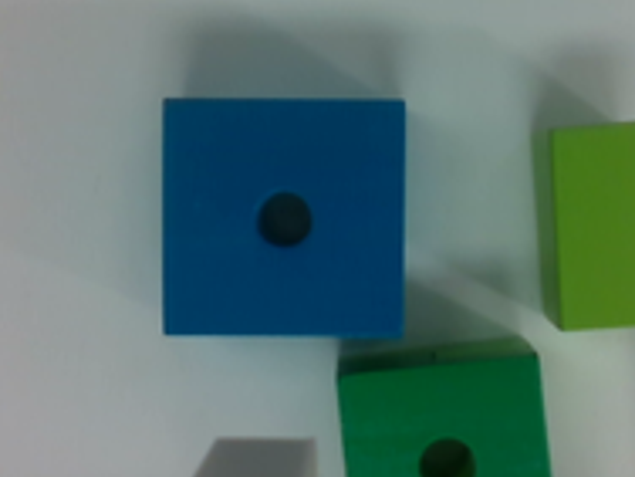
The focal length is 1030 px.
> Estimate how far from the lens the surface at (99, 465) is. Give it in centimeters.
33.9 cm
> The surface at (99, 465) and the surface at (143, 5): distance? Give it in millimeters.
146 mm
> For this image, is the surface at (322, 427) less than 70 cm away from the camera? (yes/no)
yes
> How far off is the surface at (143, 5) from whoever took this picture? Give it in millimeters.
325 mm
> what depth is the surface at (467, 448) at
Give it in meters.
0.309 m
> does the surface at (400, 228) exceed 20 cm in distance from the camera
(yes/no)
yes
